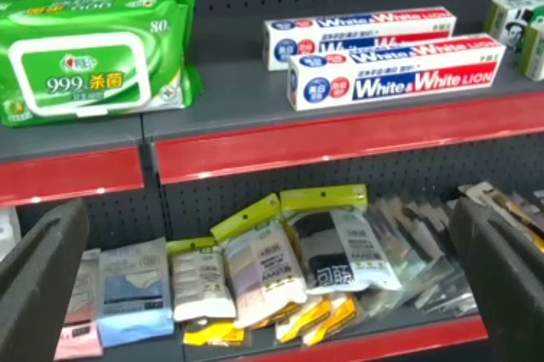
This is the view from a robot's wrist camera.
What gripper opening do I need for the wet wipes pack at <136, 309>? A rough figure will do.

11 cm

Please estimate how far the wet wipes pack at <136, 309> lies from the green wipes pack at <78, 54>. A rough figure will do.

43 cm

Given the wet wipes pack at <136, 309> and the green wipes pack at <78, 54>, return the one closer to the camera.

The green wipes pack

